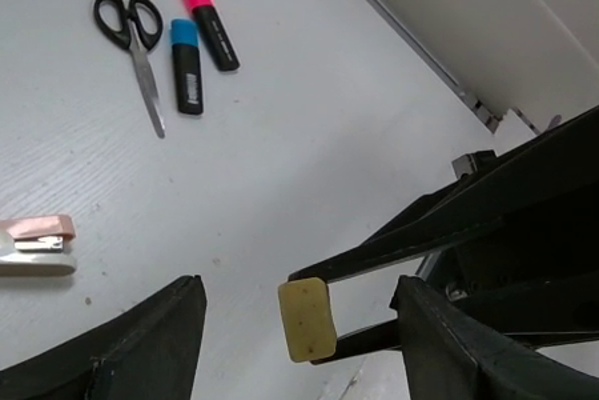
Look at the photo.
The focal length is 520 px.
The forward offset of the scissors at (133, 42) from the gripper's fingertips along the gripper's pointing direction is 365 mm.
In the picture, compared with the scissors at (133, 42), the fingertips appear lower.
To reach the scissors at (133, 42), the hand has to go left.
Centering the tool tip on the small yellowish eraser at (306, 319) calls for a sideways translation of 2 mm right.
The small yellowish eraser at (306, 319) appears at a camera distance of 151 mm.
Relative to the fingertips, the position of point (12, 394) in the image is lower.
